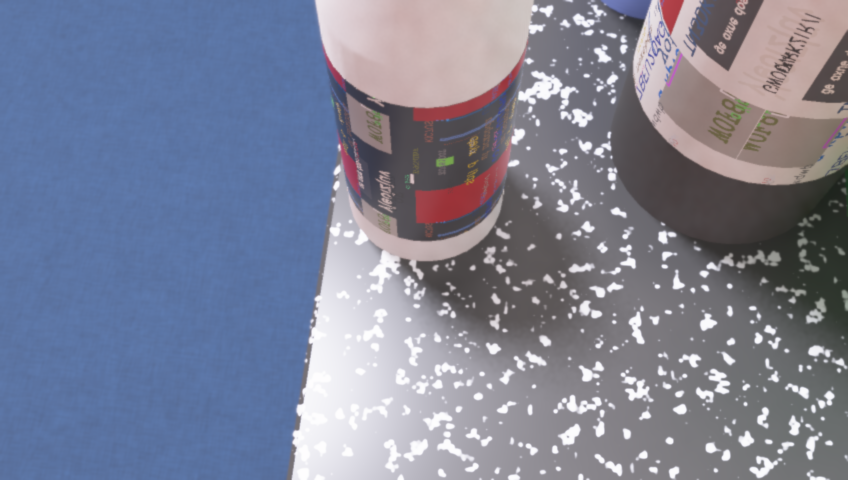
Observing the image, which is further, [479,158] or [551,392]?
[551,392]

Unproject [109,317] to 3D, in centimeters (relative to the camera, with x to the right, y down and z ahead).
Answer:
(-41.9, 10.3, 116.1)

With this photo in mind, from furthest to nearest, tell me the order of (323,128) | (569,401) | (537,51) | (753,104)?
1. (323,128)
2. (537,51)
3. (569,401)
4. (753,104)

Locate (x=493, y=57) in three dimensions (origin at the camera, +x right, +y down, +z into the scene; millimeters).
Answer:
(16, -42, 202)

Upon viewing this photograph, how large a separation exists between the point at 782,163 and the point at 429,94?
4.25 inches

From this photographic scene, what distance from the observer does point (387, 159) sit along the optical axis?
9.27 inches

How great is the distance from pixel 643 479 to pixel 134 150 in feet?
3.763

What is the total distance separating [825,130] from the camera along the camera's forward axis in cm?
23.0

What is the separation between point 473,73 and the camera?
0.664 ft

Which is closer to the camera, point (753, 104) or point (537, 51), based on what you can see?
point (753, 104)

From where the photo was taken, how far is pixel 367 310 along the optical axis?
28.2cm

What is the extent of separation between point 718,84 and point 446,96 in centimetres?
7.6

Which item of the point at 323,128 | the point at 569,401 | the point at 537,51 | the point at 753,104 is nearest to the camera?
the point at 753,104

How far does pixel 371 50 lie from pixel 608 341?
0.130m

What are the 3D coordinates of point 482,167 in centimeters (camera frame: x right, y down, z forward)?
(1.6, -2.0, 24.6)

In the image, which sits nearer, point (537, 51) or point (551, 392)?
point (551, 392)

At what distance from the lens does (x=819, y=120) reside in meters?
0.226

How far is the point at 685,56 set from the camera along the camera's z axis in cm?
23.4

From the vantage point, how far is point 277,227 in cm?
121.9

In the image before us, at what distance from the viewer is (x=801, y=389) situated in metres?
0.270

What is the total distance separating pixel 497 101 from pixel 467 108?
0.010 m

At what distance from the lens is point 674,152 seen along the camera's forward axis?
26.3cm

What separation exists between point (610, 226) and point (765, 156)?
2.51 inches
